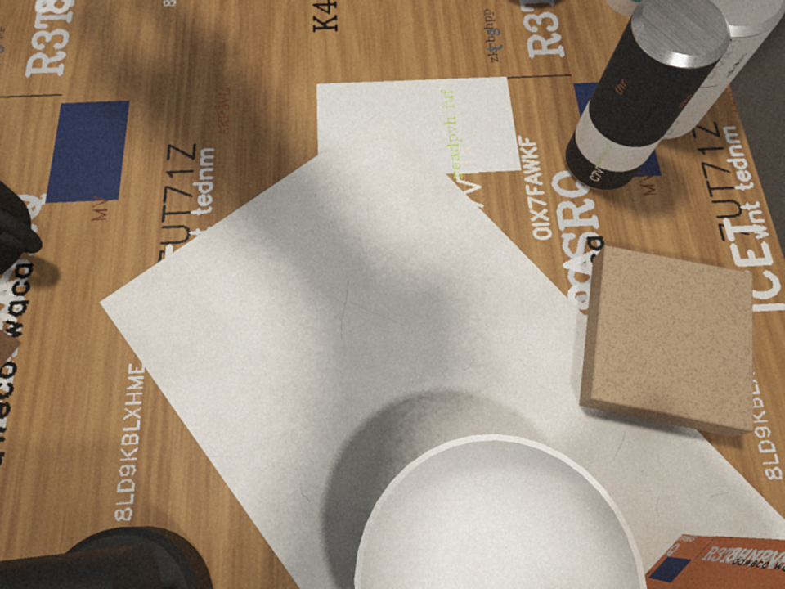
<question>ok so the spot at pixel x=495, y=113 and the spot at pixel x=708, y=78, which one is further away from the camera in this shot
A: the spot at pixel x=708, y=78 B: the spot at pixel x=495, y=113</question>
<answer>B</answer>
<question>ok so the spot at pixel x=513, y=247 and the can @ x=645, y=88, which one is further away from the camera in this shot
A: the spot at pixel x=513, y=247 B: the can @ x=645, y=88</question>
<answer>A</answer>
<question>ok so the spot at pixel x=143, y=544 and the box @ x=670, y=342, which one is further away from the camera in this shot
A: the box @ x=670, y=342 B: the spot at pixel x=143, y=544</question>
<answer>A</answer>
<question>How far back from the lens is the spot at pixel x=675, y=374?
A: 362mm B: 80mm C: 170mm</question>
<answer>A</answer>
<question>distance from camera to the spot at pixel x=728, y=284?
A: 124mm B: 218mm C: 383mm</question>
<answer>C</answer>
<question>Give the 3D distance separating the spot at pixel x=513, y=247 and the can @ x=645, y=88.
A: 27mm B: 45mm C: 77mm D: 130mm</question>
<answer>D</answer>
